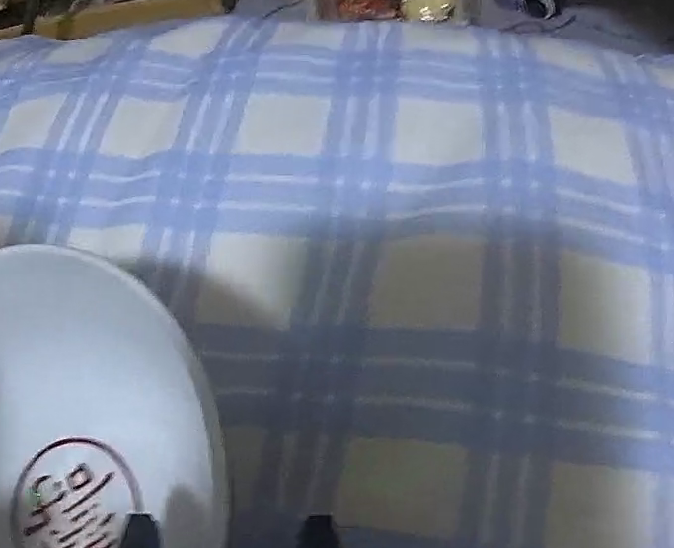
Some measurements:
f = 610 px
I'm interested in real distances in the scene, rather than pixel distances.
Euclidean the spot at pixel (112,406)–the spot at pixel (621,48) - 870 millimetres.
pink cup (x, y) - No pink cup in this image.
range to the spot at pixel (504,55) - 211 millimetres.
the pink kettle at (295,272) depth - Not found.
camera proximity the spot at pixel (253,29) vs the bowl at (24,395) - The bowl at (24,395).
